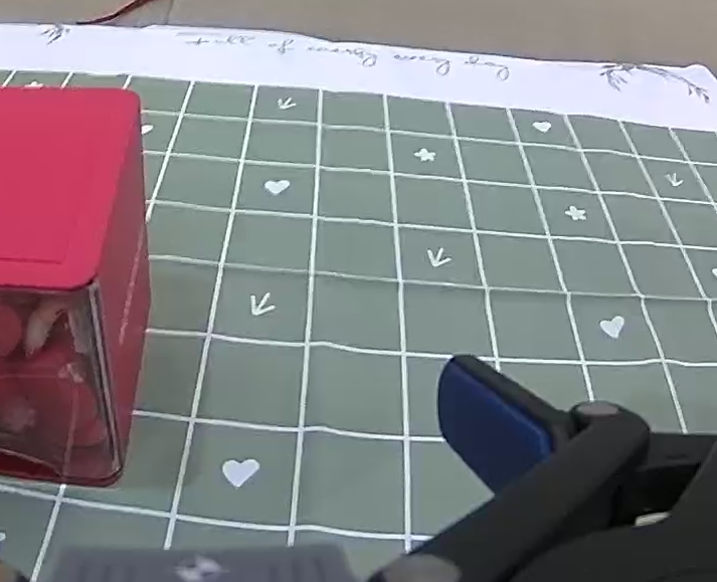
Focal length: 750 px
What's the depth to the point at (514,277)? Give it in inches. 16.0 inches.
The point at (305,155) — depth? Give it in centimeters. It's about 46.4 centimeters away.
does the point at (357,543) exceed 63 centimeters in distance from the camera no
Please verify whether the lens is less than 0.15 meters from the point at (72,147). no
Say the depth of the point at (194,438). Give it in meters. Estimated at 0.309 meters.
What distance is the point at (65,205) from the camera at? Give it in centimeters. Around 22.9 centimeters.
